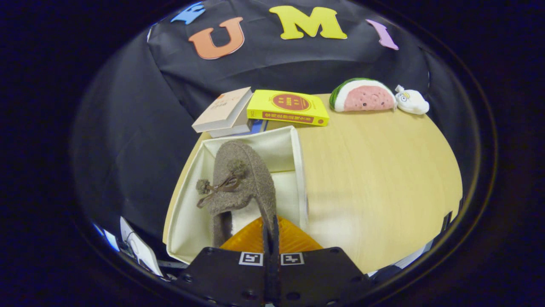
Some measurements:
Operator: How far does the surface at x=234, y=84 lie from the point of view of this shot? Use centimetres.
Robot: About 66.7 centimetres from the camera.
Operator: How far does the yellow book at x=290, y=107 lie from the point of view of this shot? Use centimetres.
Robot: About 42.3 centimetres from the camera.
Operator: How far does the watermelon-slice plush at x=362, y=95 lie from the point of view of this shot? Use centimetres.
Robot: About 38.2 centimetres from the camera.
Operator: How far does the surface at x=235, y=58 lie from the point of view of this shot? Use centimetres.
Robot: About 53.2 centimetres from the camera.
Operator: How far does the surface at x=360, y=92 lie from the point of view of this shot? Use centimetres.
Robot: About 37.9 centimetres from the camera.
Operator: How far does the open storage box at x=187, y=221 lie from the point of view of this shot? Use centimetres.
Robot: About 17.0 centimetres from the camera.
